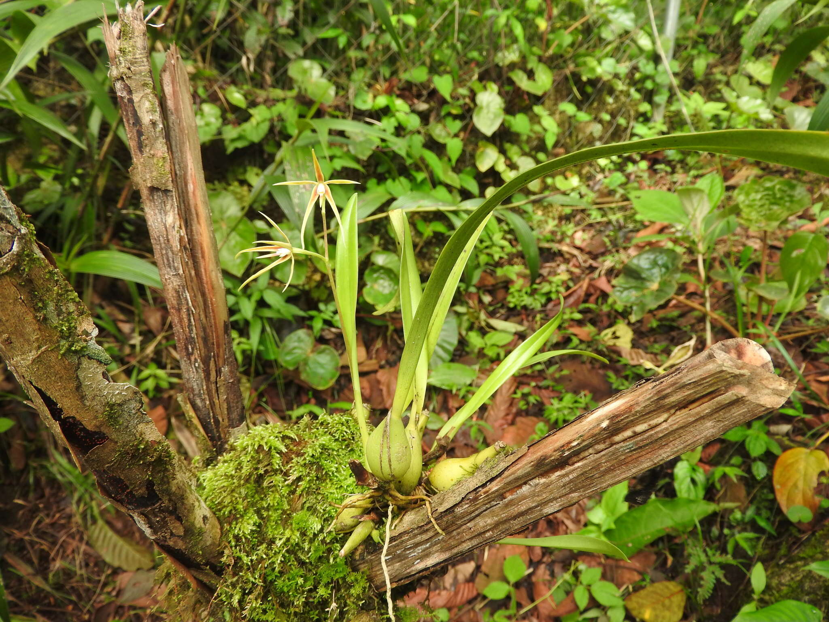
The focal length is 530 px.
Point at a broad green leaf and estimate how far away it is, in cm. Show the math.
Position in the image: (349, 295)
Edges: (352, 194), (364, 439)
Size in pixels = sqrt((364 - 352)^2 + (439 - 194)^2) = 245 px
Real size ≈ 16.8 cm
Depth = focal length * real size / size in pixels = 530 * 16.8 / 245 = 36.3 cm
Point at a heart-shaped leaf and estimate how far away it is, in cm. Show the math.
Position in the image: (770, 201)
Edges: (739, 209), (808, 192)
Size in pixels = sqrt((808 - 739)^2 + (209 - 192)^2) = 71 px
Real size ≈ 7.9 cm
Depth = focal length * real size / size in pixels = 530 * 7.9 / 71 = 59.0 cm
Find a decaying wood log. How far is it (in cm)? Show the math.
Position in the image: (587, 458)
Edges: (358, 567), (769, 361)
Size in pixels = sqrt((769 - 358)^2 + (567 - 361)^2) = 460 px
Real size ≈ 24.7 cm
Depth = focal length * real size / size in pixels = 530 * 24.7 / 460 = 28.5 cm
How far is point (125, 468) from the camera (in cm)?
26.7
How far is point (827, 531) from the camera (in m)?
0.485
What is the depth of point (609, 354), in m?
0.705
